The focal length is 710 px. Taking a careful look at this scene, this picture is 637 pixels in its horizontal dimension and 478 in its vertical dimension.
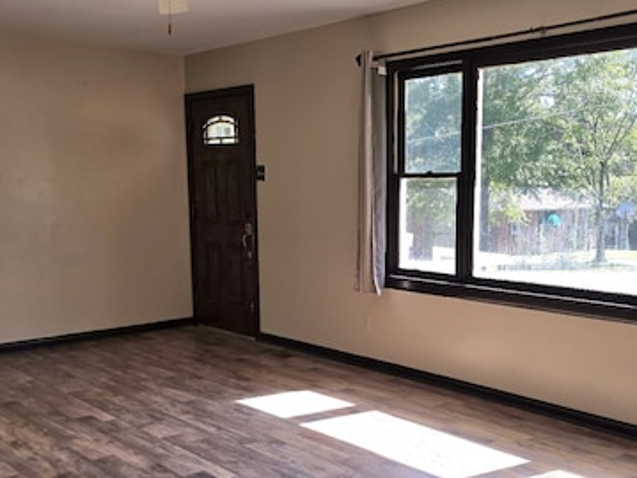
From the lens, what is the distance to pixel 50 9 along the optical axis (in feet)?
16.6

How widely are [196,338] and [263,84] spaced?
7.56 ft

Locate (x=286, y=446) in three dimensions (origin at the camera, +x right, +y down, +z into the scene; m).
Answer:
(-0.17, 1.10, 3.68)

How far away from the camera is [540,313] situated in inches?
162

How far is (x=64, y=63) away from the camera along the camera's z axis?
624 centimetres

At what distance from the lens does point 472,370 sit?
4524mm

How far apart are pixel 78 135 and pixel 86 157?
0.60 ft

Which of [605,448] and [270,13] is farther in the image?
[270,13]

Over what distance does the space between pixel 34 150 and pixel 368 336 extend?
3176 millimetres

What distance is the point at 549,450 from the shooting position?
3512 millimetres

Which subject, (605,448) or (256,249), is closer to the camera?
(605,448)

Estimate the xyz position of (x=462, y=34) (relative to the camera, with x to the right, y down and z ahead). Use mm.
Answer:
(907, -1273, 4473)

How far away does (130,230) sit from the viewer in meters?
6.65

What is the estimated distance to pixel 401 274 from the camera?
5.07m

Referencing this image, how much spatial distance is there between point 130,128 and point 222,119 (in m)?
0.83

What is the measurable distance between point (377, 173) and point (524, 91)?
1.20m

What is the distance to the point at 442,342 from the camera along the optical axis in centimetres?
472

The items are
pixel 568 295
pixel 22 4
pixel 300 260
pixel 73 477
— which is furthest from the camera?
pixel 300 260

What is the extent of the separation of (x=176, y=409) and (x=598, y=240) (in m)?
2.72

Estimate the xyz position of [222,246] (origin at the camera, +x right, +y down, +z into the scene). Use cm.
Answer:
(-88, 8, 669)

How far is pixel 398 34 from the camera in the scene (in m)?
4.90

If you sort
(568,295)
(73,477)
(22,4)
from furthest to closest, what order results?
(22,4)
(568,295)
(73,477)

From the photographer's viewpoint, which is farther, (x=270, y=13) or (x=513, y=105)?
(x=270, y=13)
